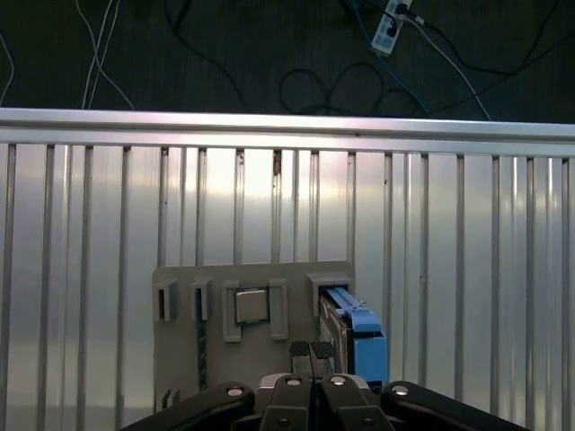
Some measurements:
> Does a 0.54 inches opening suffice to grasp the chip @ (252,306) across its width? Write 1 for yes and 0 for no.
0
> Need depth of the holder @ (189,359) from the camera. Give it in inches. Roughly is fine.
14 inches
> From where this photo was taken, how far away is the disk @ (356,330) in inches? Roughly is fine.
8 inches
